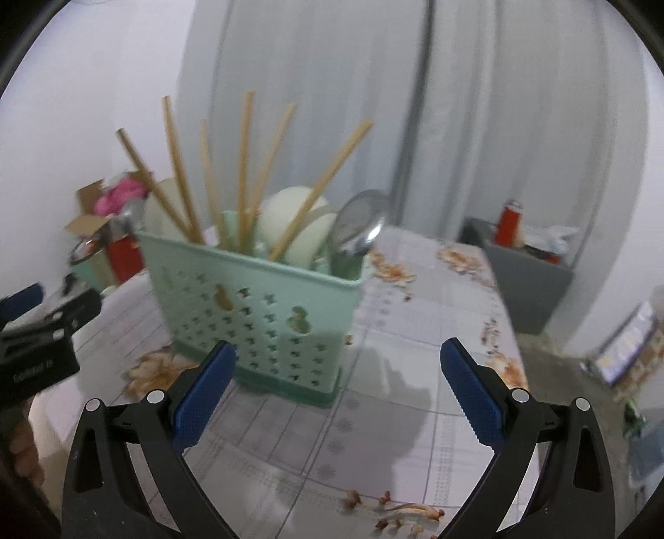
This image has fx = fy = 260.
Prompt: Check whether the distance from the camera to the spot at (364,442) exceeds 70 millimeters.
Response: yes

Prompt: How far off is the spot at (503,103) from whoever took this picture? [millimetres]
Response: 651

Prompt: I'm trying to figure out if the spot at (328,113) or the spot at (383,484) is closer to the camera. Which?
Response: spot at (383,484)

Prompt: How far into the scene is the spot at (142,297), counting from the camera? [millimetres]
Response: 301

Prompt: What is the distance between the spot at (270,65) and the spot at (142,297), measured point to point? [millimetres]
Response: 1020

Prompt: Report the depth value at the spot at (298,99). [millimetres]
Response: 838

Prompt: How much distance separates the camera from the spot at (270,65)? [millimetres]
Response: 777

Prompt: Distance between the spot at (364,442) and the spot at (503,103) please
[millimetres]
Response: 1075

